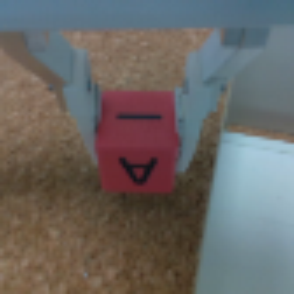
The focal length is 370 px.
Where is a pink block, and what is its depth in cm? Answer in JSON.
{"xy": [138, 141], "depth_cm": 17.8}
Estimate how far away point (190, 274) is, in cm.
17.6
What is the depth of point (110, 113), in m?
0.19
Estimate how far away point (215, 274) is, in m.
0.30
